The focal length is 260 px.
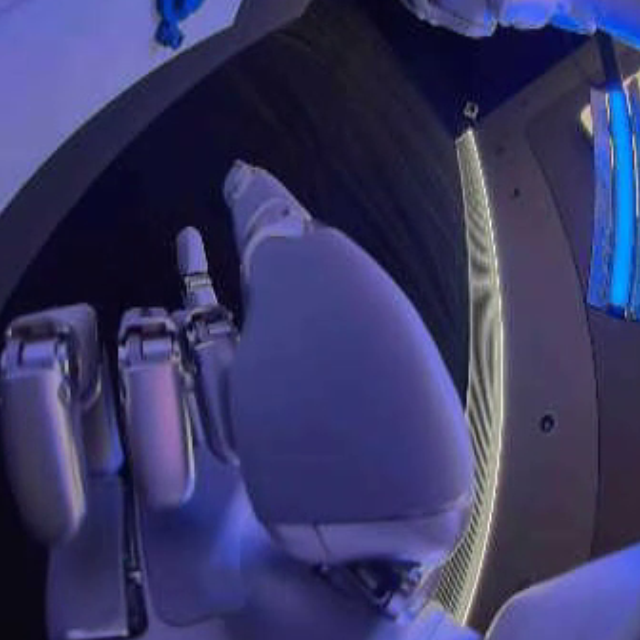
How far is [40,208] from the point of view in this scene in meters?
0.13

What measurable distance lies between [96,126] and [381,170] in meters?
1.30

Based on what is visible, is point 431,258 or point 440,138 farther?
point 440,138

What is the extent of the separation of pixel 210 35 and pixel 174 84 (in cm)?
7.4

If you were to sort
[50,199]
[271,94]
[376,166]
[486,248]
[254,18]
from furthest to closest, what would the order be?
[486,248] → [376,166] → [271,94] → [254,18] → [50,199]

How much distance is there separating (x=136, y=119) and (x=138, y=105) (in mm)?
18

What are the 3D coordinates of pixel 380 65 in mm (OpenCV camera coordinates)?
(543, -1517, 1580)

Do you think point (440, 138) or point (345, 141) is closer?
point (345, 141)

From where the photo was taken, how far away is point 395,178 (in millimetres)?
1305

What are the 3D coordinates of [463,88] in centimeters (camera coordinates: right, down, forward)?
(153.5, -173.2, 196.9)

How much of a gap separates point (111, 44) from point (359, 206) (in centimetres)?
104.4

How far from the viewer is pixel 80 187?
0.594 ft

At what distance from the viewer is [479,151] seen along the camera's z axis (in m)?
2.03

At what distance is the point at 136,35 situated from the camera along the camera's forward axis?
0.12 meters

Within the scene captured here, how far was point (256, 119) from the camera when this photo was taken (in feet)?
2.64

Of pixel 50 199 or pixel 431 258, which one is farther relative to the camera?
pixel 431 258

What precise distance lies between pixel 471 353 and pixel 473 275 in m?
0.46

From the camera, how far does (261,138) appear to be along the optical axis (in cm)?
81.0

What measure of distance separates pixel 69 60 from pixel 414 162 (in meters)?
1.75

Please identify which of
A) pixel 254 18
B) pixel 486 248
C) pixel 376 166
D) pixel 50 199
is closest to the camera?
pixel 50 199

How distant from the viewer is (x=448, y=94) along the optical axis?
81.55 inches

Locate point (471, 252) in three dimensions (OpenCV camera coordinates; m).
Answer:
(1.139, -0.364, 1.748)

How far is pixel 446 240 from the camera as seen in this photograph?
5.154ft
